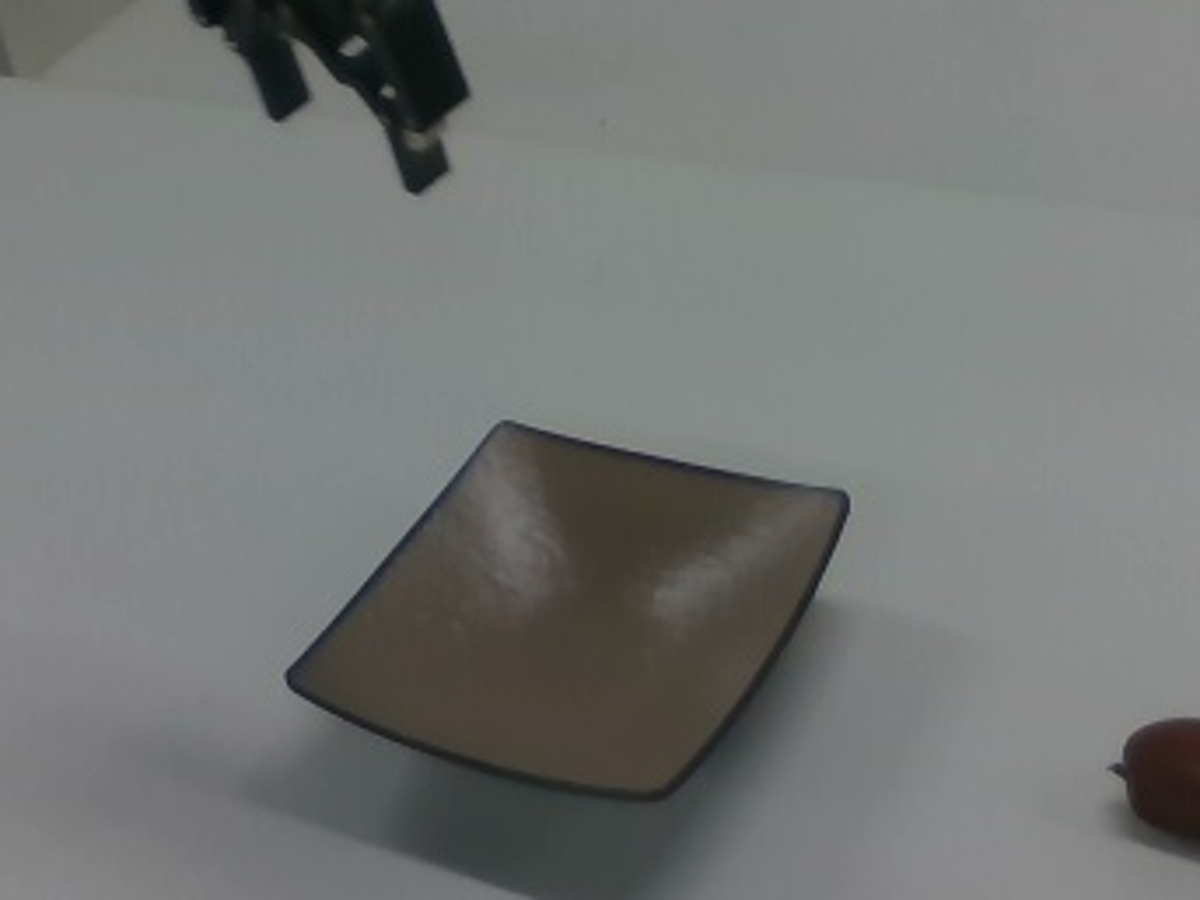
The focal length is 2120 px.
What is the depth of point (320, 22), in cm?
83.1
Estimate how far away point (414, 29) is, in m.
0.81
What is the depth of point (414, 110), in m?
0.82
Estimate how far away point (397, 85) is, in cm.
81.3
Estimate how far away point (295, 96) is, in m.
0.93
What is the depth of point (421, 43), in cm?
80.9
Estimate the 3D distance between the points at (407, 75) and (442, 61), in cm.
1.7
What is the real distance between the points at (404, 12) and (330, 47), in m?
0.04
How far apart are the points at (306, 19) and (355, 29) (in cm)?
2.2
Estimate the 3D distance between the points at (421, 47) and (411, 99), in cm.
2.1
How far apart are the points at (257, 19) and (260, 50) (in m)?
0.03
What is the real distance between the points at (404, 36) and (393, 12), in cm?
1.1
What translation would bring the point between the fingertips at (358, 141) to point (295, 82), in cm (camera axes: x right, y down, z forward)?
-2.9, -2.7, 2.2
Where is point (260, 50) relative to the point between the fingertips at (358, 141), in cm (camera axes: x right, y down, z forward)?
-4.2, -3.9, 0.3
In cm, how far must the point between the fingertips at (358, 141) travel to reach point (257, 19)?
6.8
